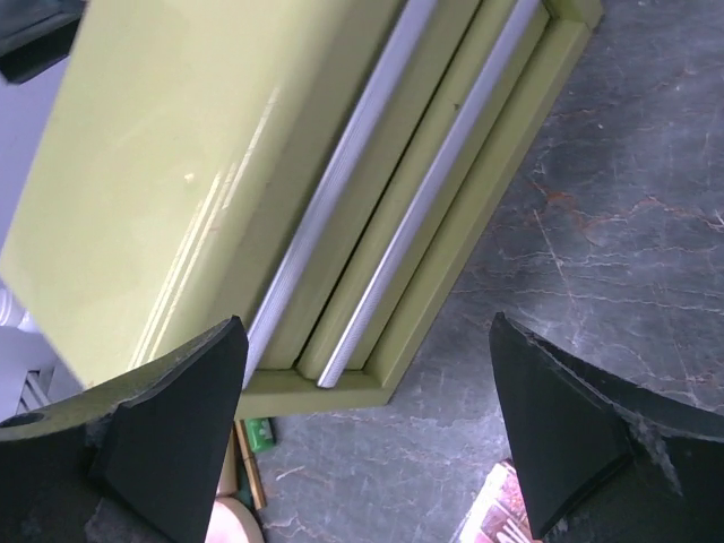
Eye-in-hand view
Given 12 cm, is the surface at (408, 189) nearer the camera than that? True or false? False.
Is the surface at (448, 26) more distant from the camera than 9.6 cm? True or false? True.
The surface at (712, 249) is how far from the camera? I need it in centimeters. Approx. 22.6 cm.
